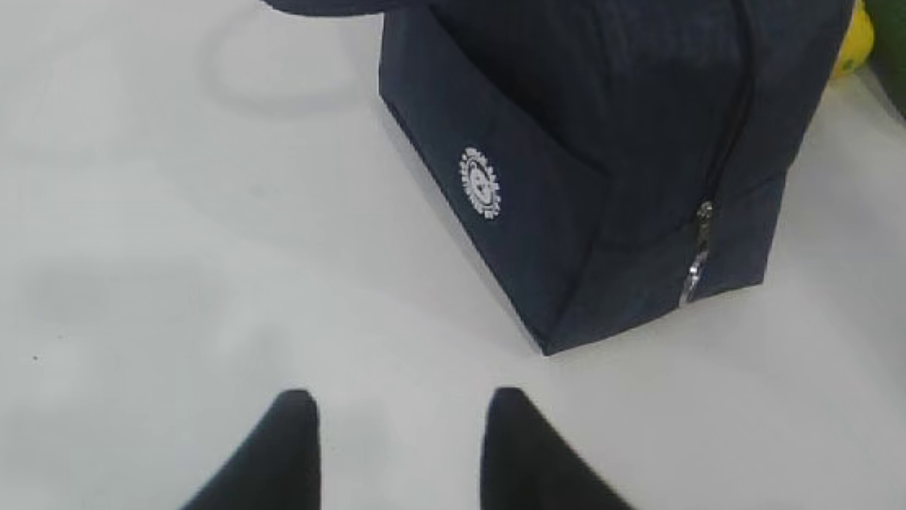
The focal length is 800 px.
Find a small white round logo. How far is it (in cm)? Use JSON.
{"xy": [477, 182], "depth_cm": 38.6}
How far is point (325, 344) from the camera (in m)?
0.40
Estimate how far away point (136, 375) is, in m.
0.40
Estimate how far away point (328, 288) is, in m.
0.42
